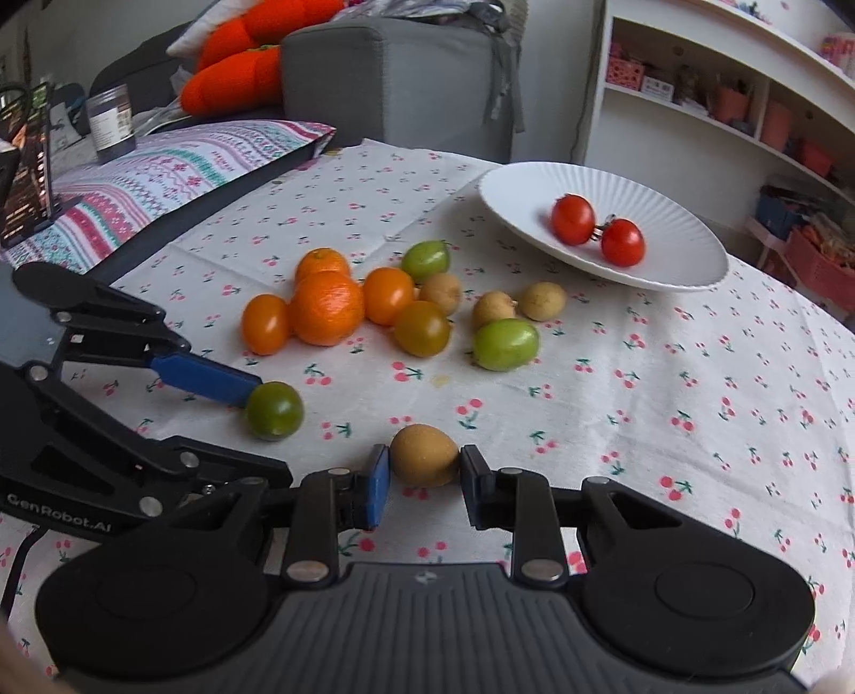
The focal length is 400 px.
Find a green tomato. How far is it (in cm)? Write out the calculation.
Pixel: (508, 343)
Edge pixels: (473, 344), (538, 344)
Size in pixels = 538 - 473 = 65 px
Real size ≈ 3.4 cm
Depth = focal length × real size / size in pixels = 400 × 3.4 / 65 = 20.9 cm
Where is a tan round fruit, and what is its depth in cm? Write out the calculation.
Pixel: (422, 454)
Edge pixels: (424, 424), (424, 487)
Size in pixels = 487 - 424 = 63 px
Real size ≈ 2.4 cm
Depth = focal length × real size / size in pixels = 400 × 2.4 / 63 = 15.2 cm
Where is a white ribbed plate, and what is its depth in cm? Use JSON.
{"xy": [687, 259], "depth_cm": 26.1}
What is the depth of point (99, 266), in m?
0.254
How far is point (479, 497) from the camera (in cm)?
10.6
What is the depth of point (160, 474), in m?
0.098
